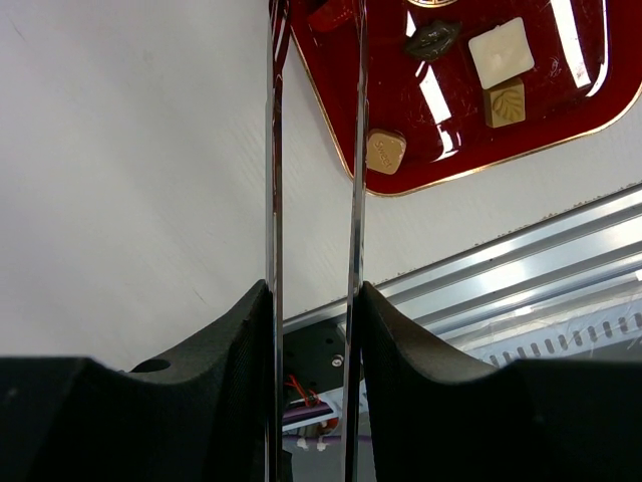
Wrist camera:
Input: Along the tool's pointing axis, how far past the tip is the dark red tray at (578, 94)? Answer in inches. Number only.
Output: 5.0
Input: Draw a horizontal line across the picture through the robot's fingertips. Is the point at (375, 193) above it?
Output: yes
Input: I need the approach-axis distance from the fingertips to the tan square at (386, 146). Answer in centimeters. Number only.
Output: 12.0
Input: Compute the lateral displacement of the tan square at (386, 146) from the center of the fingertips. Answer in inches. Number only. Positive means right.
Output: +1.7
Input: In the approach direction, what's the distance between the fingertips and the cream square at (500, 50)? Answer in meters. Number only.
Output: 0.125
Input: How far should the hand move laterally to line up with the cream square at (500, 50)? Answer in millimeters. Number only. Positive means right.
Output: +98
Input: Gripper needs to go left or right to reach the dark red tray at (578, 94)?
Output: right
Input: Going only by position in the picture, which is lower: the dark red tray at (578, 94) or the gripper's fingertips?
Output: the gripper's fingertips
